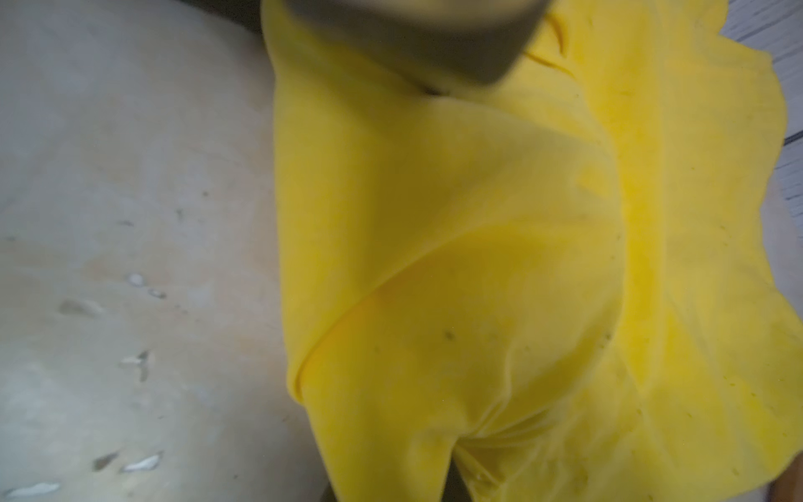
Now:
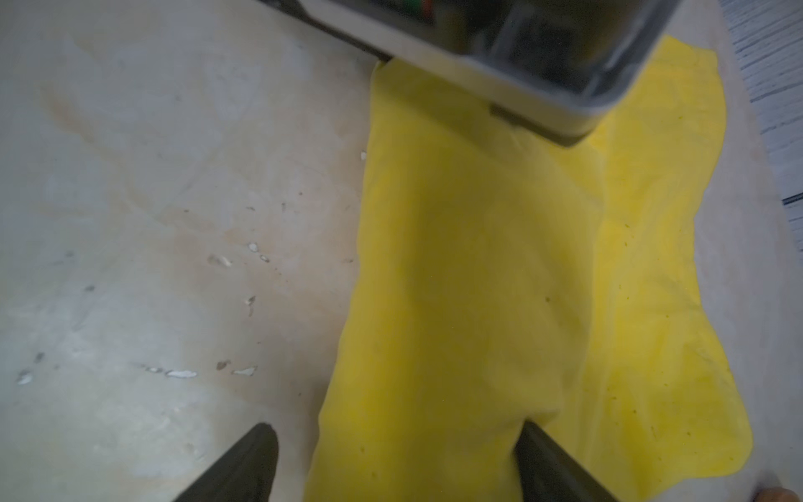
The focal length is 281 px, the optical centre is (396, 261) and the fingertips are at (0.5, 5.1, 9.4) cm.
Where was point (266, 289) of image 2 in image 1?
[165, 337]
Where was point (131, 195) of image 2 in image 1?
out of view
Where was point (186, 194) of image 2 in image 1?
[10, 213]
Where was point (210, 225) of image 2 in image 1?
[58, 256]
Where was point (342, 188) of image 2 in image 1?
[271, 178]
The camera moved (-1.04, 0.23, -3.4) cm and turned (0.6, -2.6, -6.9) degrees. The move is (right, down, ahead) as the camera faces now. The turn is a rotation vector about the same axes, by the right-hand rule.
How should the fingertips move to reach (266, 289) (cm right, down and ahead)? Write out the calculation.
Same point in image 1: (165, 337)
Lens distortion: small
With the camera's turn undone = (165, 337) rotated by (-0.6, 2.6, 6.9) degrees = (178, 311)
Shift in x = 178 - 266 = -88 px
Pixels from centre = 178 - 396 = -218 px
Depth = (focal length · move right - pixels from centre · move ahead) / shift = (281 · (-1.04) - (-218) · (-3.4)) / (-88) = (-292.24 - 741.2) / (-88) = -1033.44 / (-88) = 11.7 cm
Right of the camera = (x - centre x) · depth / focal length = (266 - 396) · 11.7 / 281 = -5.4 cm
Down from the camera = (y - centre y) · depth / focal length = (289 - 261) · 11.7 / 281 = 1.2 cm
From the fingertips = (right, down, depth) - fingertips = (-5.4, 1.2, 11.7) - (0.5, 5.1, 9.4) = (-5.9, -3.9, 2.3) cm
If I closed now, would that point be between the fingertips? no
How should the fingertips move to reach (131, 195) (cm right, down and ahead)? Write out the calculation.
Same point in image 1: out of view, so can't triangulate
Depth ≈ 10.3 cm
Right of the camera = (x - centre x) · depth / focal length = (131 - 396) · 10.3 / 281 = -9.7 cm
Down from the camera = (y - centre y) · depth / focal length = (195 - 261) · 10.3 / 281 = -2.4 cm
From the fingertips = (right, down, depth) - fingertips = (-9.7, -2.4, 10.3) - (0.5, 5.1, 9.4) = (-10.2, -7.5, 0.9) cm
If I closed now, would that point be between the fingertips? no
